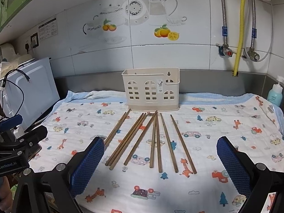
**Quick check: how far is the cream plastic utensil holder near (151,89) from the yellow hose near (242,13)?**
45.9cm

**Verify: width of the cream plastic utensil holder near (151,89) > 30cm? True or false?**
False

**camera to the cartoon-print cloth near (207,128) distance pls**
40.3cm

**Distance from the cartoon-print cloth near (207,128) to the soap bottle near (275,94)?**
32.7cm

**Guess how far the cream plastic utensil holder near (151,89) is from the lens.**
46.6cm

